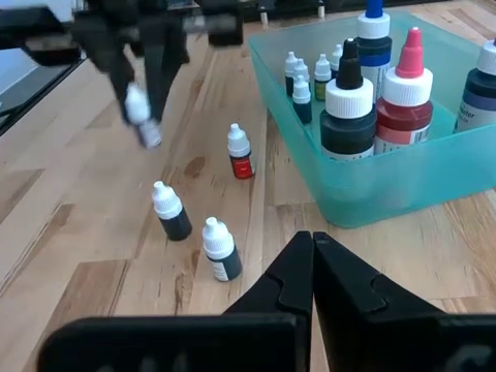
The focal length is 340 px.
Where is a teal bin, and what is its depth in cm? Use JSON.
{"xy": [381, 186], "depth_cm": 20.9}
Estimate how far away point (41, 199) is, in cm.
29.7
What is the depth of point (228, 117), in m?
0.37
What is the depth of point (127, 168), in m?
0.32
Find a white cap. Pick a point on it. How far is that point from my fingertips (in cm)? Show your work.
Where the fingertips would meet: at (315, 245), depth ≈ 10.9 cm
White cap: at (218, 238), depth ≈ 19.6 cm
Forward = object depth - fingertip depth = 19.6 - 10.9 = 8.7 cm
Right of the fingertips ≈ -4.8 cm
Down from the fingertips ≈ 1.1 cm
Straight-line distance = √(forward² + right² + down²) = √(8.7² + (-4.8)² + 1.1²) = 10.0 cm
